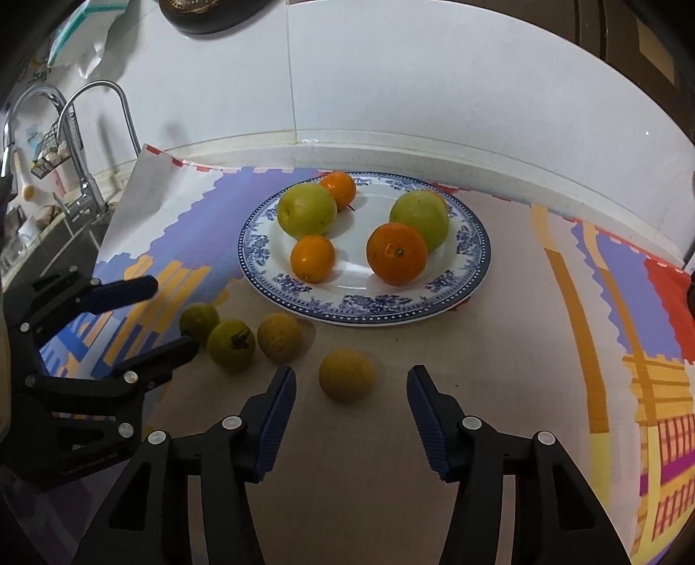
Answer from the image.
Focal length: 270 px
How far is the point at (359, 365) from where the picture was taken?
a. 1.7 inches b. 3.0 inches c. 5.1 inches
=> c
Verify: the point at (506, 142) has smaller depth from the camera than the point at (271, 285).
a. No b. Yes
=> a
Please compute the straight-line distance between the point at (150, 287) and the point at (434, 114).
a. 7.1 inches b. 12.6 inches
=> b
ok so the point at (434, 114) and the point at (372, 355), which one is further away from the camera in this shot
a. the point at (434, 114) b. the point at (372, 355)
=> a
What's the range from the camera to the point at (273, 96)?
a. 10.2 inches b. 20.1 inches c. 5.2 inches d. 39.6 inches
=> a
